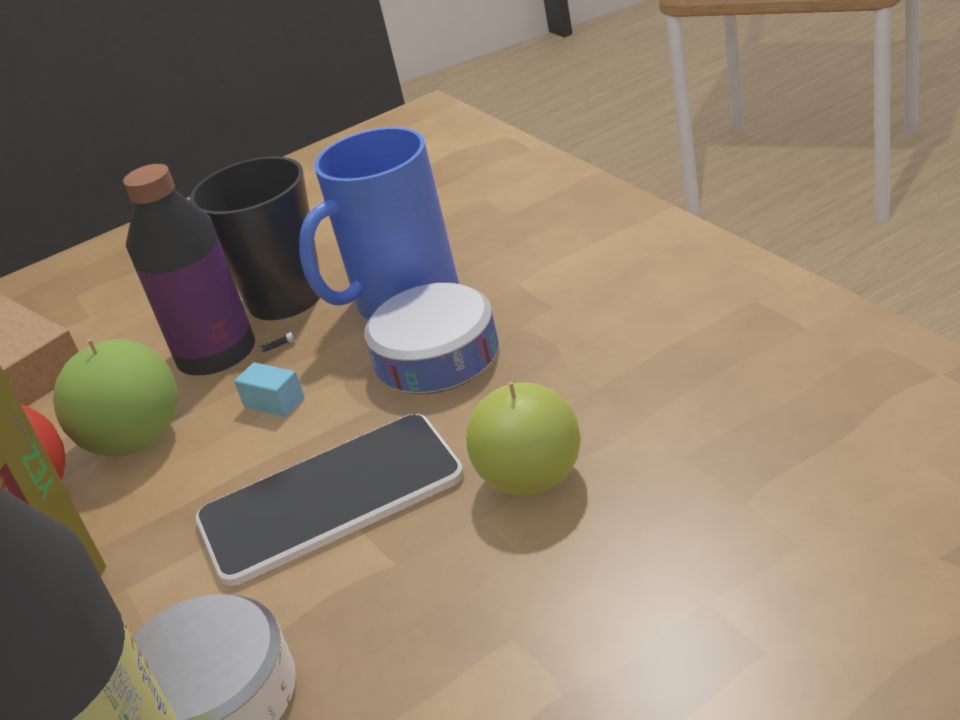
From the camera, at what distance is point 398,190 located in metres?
0.786

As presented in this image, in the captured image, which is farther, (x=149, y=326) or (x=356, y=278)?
(x=149, y=326)

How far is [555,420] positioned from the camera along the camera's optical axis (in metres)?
0.640

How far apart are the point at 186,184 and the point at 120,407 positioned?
515mm

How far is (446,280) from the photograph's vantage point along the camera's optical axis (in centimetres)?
84.3

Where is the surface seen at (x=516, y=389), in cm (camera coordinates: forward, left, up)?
(65.5, -2.0, -1.6)

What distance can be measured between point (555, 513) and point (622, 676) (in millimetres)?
119

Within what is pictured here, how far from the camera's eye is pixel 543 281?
0.849 meters

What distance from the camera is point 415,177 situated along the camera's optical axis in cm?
79.1

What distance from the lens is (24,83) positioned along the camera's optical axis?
107.9 centimetres

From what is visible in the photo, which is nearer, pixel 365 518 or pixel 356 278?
pixel 365 518

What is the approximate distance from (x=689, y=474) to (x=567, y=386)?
0.115m

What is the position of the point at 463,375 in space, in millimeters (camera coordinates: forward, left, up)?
(759, 11, -10)

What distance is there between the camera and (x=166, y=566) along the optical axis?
681mm

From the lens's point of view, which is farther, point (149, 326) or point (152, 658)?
point (149, 326)

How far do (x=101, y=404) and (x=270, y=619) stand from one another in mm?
220

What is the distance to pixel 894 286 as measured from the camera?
7.054ft
